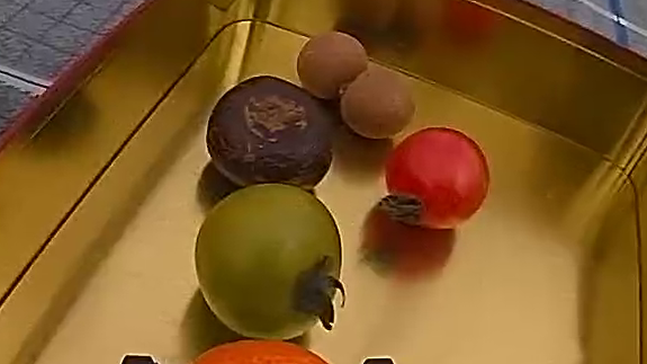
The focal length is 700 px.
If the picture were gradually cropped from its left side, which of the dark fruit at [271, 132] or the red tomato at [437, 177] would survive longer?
The red tomato.

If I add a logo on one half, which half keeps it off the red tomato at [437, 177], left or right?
Left.

